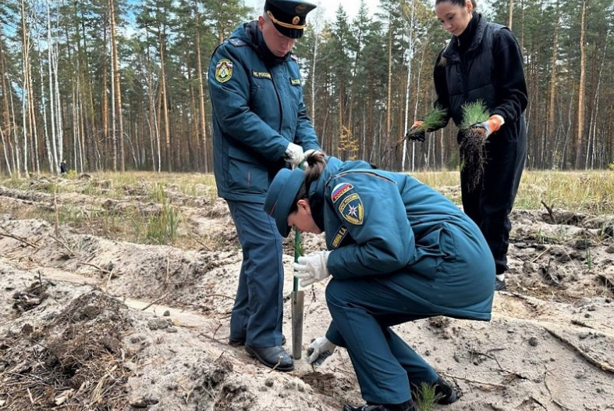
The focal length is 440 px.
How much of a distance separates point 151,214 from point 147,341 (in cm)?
354

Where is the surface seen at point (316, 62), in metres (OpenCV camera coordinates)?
(0.62, -9.39, 29.12)

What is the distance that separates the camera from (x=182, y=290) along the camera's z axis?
3.98 m

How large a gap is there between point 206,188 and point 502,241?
8.44m

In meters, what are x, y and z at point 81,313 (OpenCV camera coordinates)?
(-1.26, 0.60, 2.51)

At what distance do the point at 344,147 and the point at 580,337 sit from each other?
2854 centimetres

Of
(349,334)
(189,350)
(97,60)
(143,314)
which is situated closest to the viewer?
(349,334)

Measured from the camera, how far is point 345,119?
3411cm

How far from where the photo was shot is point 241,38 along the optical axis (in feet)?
8.03

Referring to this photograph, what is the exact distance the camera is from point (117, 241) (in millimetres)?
5076

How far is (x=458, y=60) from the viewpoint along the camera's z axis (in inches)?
117

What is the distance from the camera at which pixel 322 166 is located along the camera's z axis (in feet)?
6.27

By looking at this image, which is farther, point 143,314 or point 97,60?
point 97,60

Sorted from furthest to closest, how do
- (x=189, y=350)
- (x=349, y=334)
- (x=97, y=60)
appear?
(x=97, y=60), (x=189, y=350), (x=349, y=334)

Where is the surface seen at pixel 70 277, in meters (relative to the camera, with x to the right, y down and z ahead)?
(-2.25, 0.69, 4.28)

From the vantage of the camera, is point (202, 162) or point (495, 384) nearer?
point (495, 384)

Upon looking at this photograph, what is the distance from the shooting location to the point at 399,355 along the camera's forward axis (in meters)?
2.09

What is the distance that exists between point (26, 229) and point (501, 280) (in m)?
5.61

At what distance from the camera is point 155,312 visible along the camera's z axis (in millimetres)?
3369

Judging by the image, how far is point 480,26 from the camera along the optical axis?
281 cm

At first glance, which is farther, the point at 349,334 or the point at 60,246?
the point at 60,246

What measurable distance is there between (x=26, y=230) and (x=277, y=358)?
15.8 ft

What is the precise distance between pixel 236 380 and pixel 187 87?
30.1 meters
